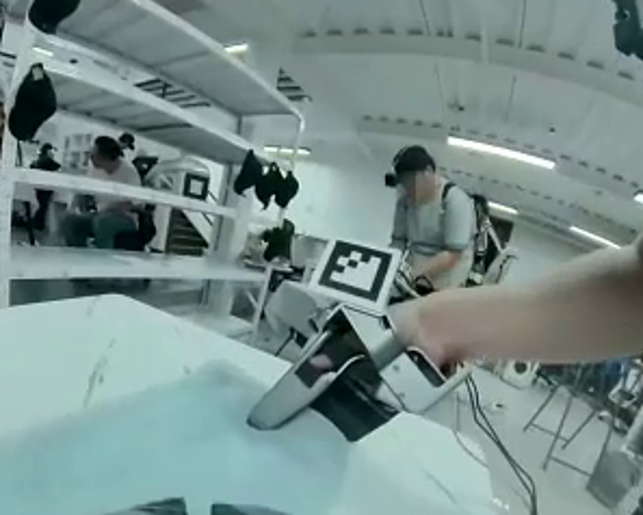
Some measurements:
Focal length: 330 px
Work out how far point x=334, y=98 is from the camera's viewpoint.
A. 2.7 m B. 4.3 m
B.
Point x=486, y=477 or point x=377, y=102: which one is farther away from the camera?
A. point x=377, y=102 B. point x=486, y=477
A.
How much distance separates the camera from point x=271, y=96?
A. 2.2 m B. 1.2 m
A.
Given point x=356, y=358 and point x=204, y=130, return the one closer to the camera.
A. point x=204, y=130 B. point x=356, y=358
B.
